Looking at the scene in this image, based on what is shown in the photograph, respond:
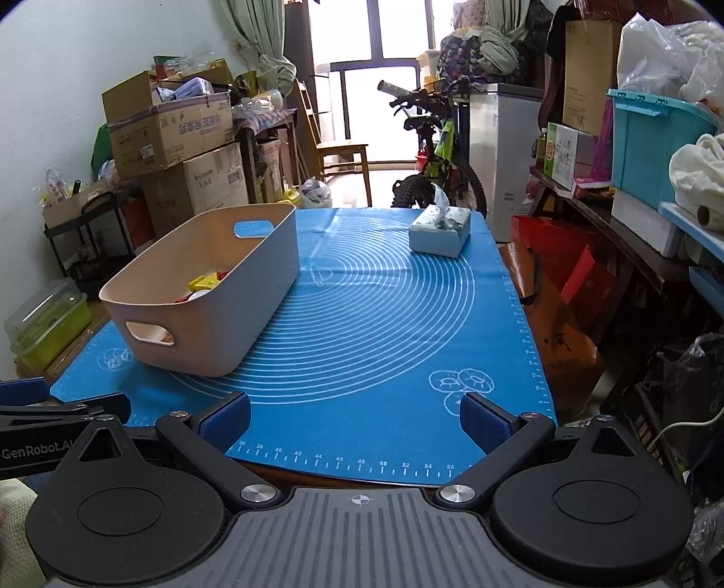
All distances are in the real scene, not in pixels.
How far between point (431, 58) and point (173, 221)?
2.276 metres

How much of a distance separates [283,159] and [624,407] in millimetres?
1999

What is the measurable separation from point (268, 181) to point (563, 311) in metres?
1.522

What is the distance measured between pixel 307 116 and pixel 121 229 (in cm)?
135.6

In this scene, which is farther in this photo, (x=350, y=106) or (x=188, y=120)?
(x=350, y=106)

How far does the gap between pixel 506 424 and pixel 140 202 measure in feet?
4.589

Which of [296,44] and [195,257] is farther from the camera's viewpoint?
[296,44]

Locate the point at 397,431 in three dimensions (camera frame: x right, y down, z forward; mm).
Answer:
(33, 103, 296)

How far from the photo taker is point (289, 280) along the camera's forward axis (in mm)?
485

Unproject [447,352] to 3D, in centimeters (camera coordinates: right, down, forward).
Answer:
(9.9, 3.8, 37.5)

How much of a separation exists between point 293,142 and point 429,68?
1.330 m

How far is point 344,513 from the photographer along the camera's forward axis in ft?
0.175

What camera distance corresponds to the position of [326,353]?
38.7 cm

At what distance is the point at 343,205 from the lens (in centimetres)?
214.2

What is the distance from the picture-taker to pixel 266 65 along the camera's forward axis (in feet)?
5.003

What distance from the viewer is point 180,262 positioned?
1.597 feet

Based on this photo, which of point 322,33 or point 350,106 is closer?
point 322,33

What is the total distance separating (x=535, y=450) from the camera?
0.073m

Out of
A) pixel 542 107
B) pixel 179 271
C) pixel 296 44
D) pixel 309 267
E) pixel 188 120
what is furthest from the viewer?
pixel 296 44

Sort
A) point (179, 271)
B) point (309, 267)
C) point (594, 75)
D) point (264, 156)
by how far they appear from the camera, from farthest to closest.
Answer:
point (264, 156) > point (594, 75) > point (309, 267) > point (179, 271)

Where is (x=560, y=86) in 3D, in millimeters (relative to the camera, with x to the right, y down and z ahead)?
(749, -871, 876)

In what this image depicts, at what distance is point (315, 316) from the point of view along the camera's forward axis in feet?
1.470

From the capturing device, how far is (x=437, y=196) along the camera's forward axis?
534mm
